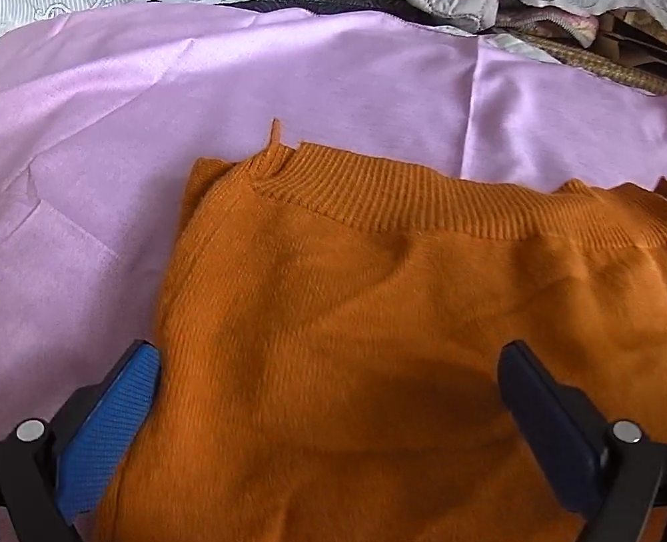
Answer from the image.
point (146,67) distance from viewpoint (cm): 27.4
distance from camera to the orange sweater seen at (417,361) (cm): 13.4
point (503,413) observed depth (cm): 12.0
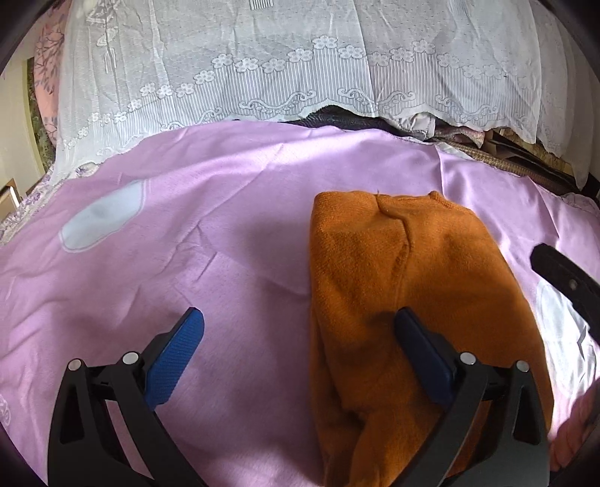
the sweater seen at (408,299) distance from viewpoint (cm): 10.4
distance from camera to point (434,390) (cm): 6.3
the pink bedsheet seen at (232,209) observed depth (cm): 21.4
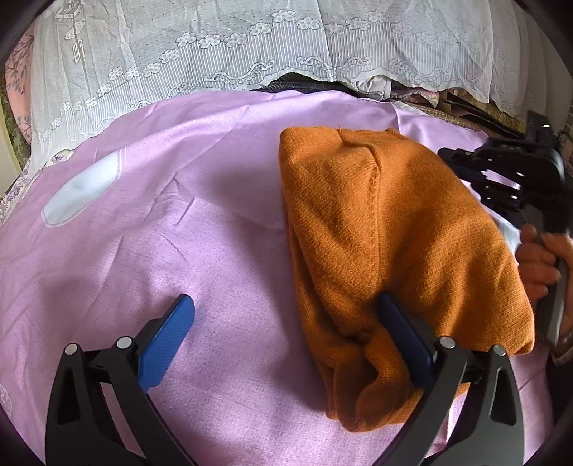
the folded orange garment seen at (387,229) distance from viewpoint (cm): 10.6
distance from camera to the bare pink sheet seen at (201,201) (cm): 16.1
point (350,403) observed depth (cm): 7.7
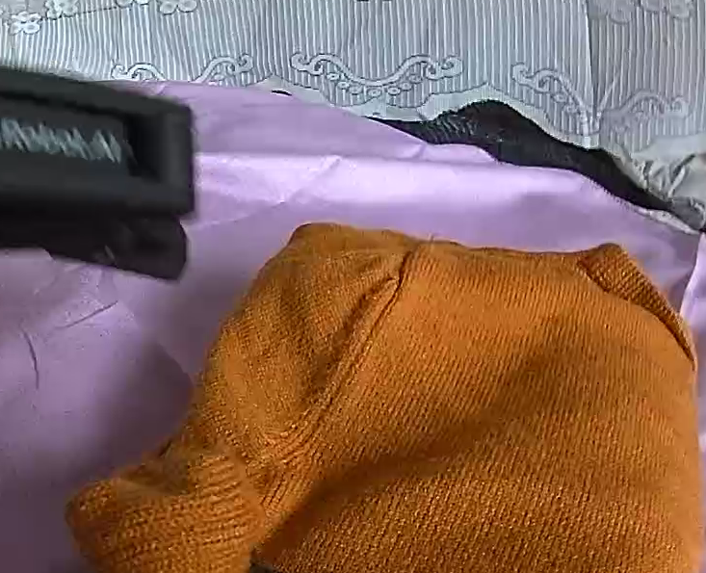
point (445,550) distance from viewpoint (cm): 10.7
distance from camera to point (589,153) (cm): 54.6
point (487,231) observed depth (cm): 38.0
